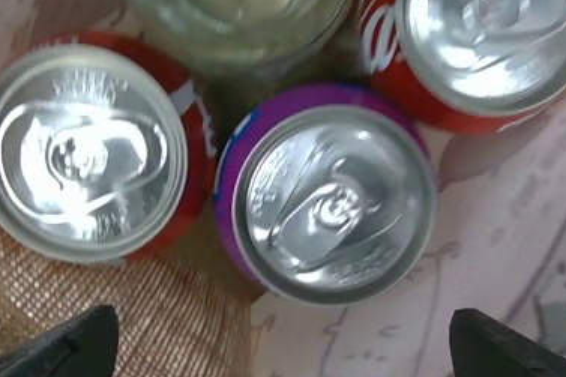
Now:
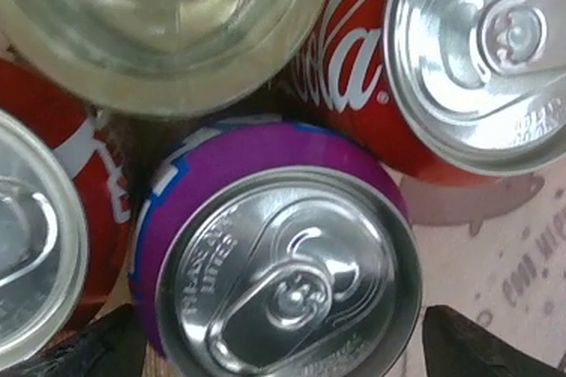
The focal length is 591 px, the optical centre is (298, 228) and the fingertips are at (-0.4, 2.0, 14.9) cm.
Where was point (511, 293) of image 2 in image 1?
[517, 208]
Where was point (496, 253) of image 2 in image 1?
[508, 182]
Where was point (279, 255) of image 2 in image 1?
[322, 177]
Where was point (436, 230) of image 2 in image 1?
[464, 182]
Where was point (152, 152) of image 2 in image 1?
[234, 115]
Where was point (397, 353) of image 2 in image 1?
[416, 256]
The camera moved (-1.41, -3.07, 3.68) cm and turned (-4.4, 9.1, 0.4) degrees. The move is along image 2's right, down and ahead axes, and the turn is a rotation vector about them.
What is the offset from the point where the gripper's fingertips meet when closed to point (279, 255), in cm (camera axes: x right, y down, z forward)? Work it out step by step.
Match in image 1: (322, 177)
Lens distortion: small
Corrected for the turn = (322, 177) rotated by (4.4, -9.1, -0.4) degrees = (227, 130)
Parallax in y = 130 − 255 = -125 px
Pixels from centre = 130 − 228 = -98 px
Depth = (focal length × move down − pixels from centre × move ahead) / parallax = (591 × (-3.07) − (-98) × 3.68) / (-125) = (-1814.37 − (-360.64)) / (-125) = -1453.73 / (-125) = 11.6 cm
Right of the camera = (x − centre x) × depth / focal length = (279 − 298) × 11.6 / 591 = -0.4 cm
Down from the camera = (y − centre y) × depth / focal length = (255 − 228) × 11.6 / 591 = 0.5 cm
Offset = (right, down, depth) − fingertips = (-0.4, 0.5, 11.6) − (-0.4, 2.0, 14.9) = (0.0, -1.5, -3.3) cm
Would closing now pinch that exact spot? no
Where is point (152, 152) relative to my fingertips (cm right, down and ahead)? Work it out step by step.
Match in image 1: (234, 115)
Lens distortion: small
Corrected for the turn = (234, 115) rotated by (4.4, -9.1, -0.4) degrees = (133, 64)
Parallax in y = 64 − 152 = -88 px
Pixels from centre = 64 − 228 = -164 px
Depth = (focal length × move down − pixels from centre × move ahead) / parallax = (591 × (-3.07) − (-164) × 3.68) / (-88) = (-1814.37 − (-603.52)) / (-88) = -1210.85 / (-88) = 13.8 cm
Right of the camera = (x − centre x) × depth / focal length = (152 − 298) × 13.8 / 591 = -3.4 cm
Down from the camera = (y − centre y) × depth / focal length = (152 − 228) × 13.8 / 591 = -1.8 cm
Offset = (right, down, depth) − fingertips = (-3.4, -1.8, 13.8) − (-0.4, 2.0, 14.9) = (-3.0, -3.8, -1.1) cm
Would closing now pinch that exact spot? no
